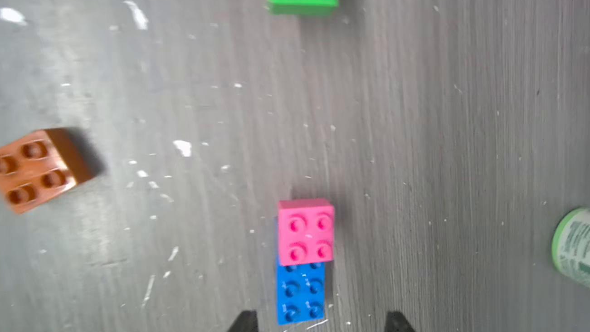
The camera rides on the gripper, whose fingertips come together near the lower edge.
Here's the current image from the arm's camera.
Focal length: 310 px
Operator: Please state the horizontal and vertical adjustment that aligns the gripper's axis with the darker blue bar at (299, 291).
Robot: 2.2 cm left, 7.1 cm down
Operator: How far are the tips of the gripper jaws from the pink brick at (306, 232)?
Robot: ~8.3 cm
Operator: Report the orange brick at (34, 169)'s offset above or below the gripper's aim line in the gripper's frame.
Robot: 1.1 cm up
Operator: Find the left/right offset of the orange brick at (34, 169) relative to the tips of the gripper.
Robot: 15.3 cm left
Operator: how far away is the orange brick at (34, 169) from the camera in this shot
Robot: ~15.5 cm
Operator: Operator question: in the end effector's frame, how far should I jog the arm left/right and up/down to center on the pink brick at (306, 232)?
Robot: 1.6 cm left, 3.0 cm down
